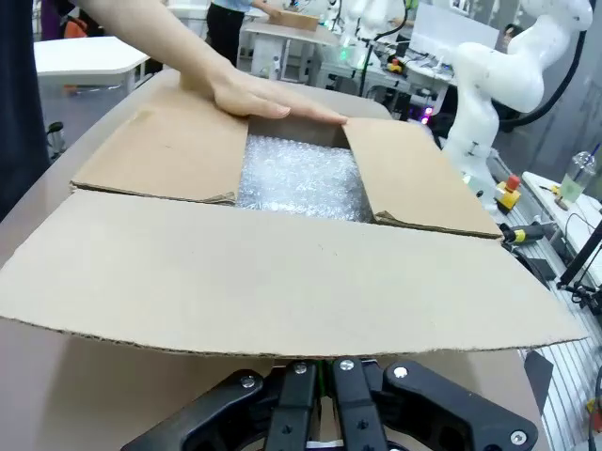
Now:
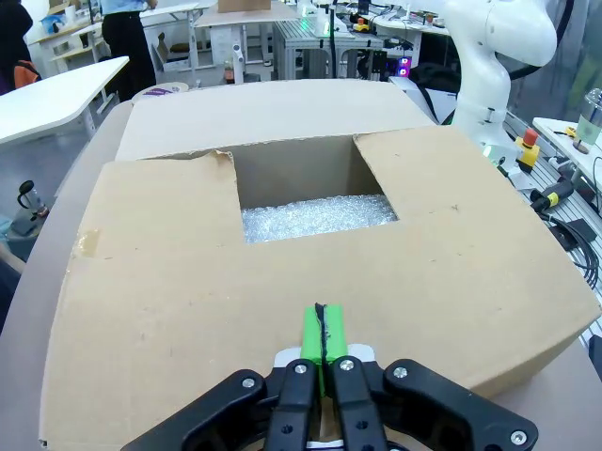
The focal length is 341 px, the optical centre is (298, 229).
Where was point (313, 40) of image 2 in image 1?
[347, 69]
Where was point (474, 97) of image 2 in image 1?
[463, 131]
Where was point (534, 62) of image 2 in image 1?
[520, 108]
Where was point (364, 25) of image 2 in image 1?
[397, 67]
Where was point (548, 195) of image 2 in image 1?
[515, 231]
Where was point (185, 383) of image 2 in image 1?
[189, 177]
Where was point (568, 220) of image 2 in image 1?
[530, 256]
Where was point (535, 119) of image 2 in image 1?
[525, 173]
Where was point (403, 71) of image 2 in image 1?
[425, 120]
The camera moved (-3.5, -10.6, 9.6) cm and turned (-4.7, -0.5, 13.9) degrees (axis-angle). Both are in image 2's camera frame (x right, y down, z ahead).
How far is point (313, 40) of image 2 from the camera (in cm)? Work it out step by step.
In image 1: (347, 69)
Lens distortion: too large to triangulate
Estimated depth ≈ 176.1 cm
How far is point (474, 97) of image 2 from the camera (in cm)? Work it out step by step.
In image 1: (463, 131)
Lens distortion: too large to triangulate
Estimated depth ≈ 58.6 cm
